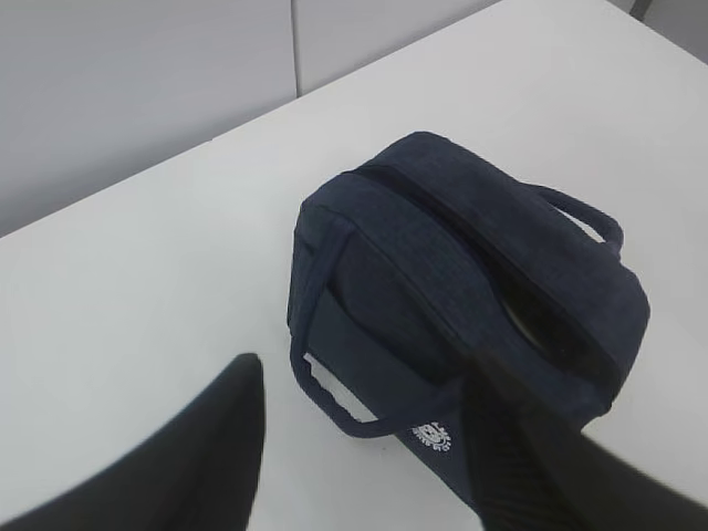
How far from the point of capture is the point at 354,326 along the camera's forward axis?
34.9cm

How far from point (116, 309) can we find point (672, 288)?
511mm

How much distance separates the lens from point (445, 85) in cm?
66.4

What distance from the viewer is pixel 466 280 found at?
29.2 cm

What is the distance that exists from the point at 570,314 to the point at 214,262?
334 millimetres

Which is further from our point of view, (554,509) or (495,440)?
(495,440)

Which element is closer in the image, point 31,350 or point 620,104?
point 31,350

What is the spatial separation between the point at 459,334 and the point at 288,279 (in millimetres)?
261

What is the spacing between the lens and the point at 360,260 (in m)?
0.310

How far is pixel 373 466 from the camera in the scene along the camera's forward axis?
42.1 centimetres

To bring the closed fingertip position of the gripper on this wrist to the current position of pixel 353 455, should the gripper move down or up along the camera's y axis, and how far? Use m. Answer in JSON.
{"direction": "down", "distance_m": 0.126}

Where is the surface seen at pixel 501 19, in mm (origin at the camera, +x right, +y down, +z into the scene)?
(199, -308, 740)

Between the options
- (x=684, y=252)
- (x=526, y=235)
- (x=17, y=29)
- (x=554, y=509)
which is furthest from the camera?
(x=684, y=252)

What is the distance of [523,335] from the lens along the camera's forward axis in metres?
0.291

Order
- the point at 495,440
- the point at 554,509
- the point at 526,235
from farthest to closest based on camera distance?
the point at 526,235 > the point at 495,440 > the point at 554,509

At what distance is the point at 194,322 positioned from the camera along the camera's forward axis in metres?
0.484

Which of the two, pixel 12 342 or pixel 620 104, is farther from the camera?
pixel 620 104

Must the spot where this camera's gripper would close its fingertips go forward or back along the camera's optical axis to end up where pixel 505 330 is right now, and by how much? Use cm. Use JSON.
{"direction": "forward", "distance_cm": 16.7}

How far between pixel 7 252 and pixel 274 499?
1.125 feet

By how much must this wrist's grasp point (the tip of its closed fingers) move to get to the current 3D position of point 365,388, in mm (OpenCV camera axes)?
(6, 66, 270)

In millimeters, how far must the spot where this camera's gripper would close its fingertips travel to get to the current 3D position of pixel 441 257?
184

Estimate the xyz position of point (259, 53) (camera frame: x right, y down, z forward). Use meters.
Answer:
(-0.099, -0.204, 0.573)

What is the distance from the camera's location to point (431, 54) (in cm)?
69.5

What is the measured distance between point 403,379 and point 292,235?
9.42 inches

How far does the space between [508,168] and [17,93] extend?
470 mm

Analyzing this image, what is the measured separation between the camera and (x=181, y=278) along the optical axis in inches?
19.99

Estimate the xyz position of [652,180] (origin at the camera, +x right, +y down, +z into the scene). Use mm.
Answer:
(319, -72, 588)
